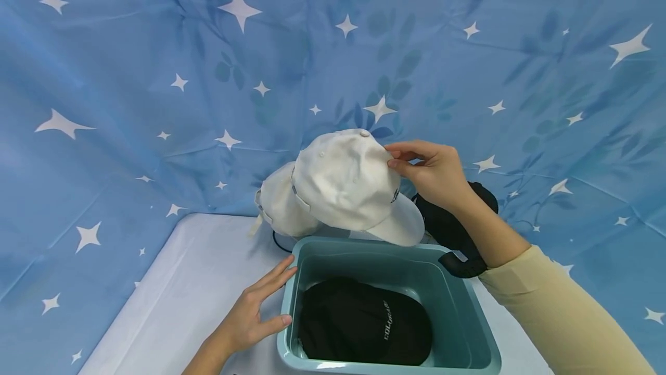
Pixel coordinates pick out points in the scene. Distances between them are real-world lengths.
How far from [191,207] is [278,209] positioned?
34.7cm

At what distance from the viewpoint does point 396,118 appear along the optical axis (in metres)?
0.49

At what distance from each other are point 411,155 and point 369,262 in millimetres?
296

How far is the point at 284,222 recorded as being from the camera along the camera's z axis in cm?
49.4

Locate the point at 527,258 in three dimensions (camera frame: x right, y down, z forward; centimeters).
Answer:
(23.0, 9.1, 28.2)

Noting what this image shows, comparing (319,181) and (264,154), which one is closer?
(319,181)

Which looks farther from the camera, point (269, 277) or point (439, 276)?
point (439, 276)

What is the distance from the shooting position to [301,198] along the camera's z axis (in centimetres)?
37.4

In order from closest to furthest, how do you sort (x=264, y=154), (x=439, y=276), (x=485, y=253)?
(x=485, y=253), (x=439, y=276), (x=264, y=154)

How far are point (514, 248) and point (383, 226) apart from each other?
0.543 feet

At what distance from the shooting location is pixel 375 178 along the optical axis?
339 mm

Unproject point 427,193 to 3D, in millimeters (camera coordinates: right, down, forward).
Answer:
(132, 9, 330)

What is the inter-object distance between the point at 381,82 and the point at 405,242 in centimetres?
30.9

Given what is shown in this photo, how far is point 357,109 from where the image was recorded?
0.48 meters

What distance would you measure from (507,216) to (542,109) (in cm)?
38.9

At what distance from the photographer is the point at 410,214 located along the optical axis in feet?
1.45

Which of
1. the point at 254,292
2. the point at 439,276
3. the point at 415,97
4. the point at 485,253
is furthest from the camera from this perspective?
the point at 439,276

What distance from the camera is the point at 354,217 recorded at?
350mm

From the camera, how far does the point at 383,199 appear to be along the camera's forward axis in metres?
0.38

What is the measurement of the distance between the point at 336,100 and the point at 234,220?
476mm

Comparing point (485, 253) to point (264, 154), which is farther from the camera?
point (264, 154)

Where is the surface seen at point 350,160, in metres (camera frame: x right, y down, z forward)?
(0.031, -0.043, 0.350)

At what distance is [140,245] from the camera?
0.55 metres
